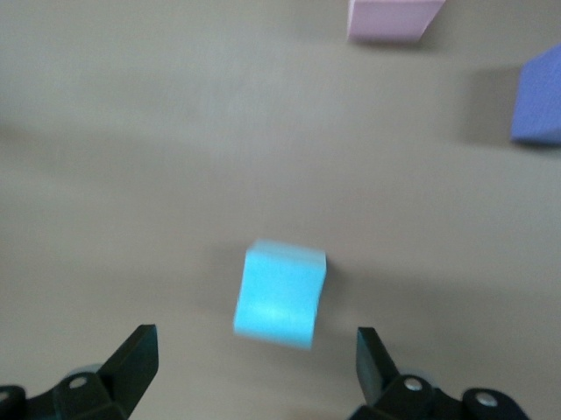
### Which is closer to the hand's fingertips, the smeared purple cube at (382, 21) or the block at (283, 279)?
the block

